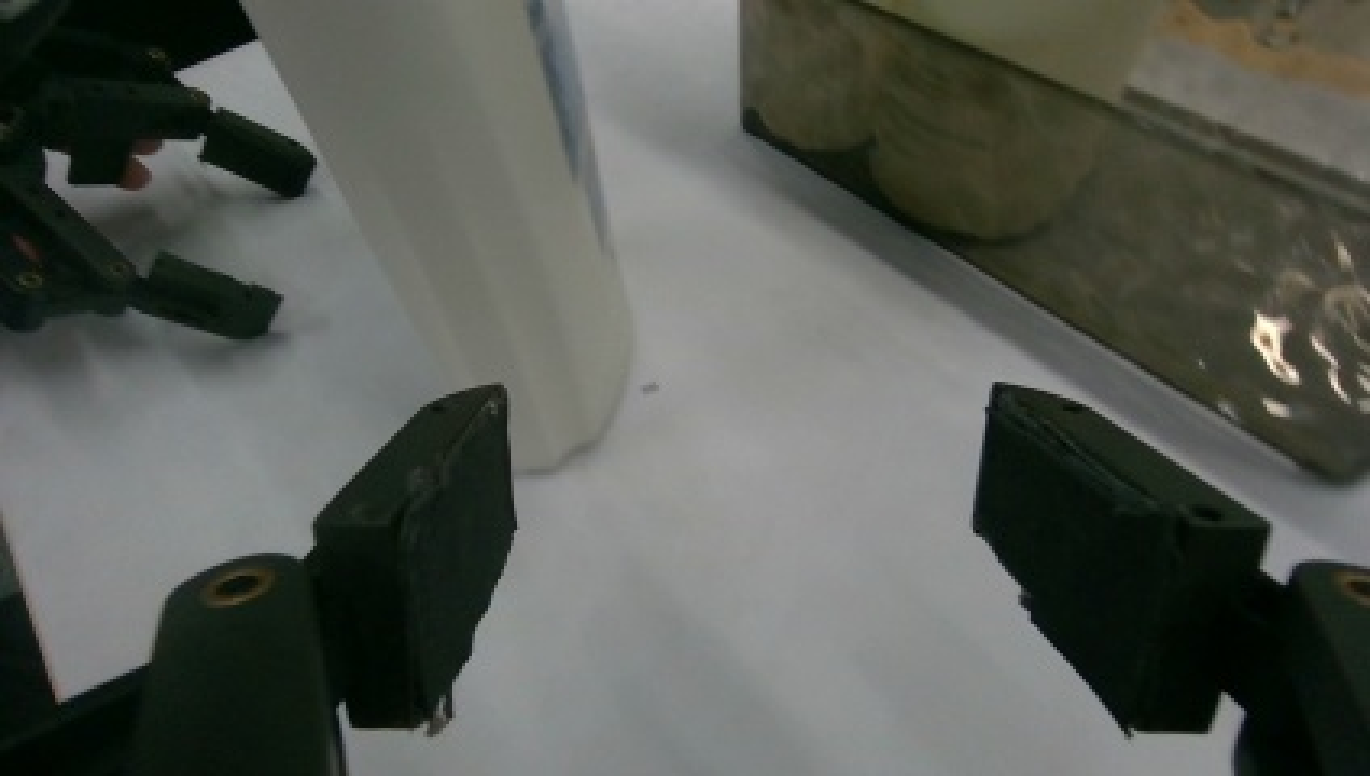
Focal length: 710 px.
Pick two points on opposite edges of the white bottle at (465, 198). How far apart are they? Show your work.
Real span ≈ 5.8 cm
Edge pixels: (374, 247), (586, 136)
Span in the image = √((586 - 374)² + (247 - 136)²) = 239 px
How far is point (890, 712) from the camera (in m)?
0.175
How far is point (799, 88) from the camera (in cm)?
27.4
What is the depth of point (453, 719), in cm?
18.1
